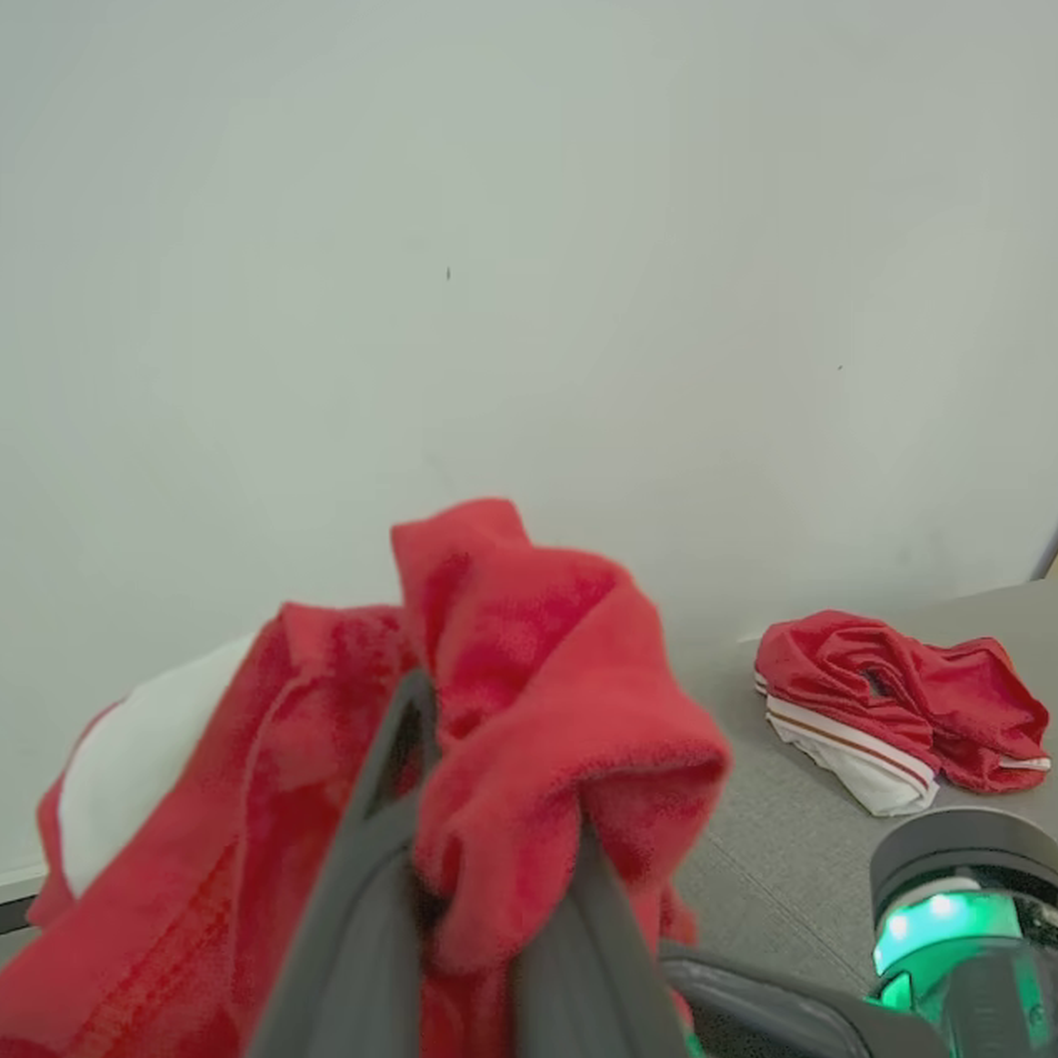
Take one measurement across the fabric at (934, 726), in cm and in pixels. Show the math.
Physical size ≈ 19.6 cm
Edges: (766, 696), (1040, 745)
Size in the image = √((1040 − 766)² + (745 − 696)²) = 278 px
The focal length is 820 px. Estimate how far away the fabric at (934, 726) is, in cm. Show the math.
Depth = focal length × physical size / size in the image = 820 × 19.6 / 278 = 57.8 cm
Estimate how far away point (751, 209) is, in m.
0.790
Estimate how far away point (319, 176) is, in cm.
58.2
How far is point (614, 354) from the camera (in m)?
0.794
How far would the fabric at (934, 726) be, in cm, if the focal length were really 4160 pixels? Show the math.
Depth = focal length × physical size / size in the image = 4160 × 19.6 / 278 = 293.3 cm
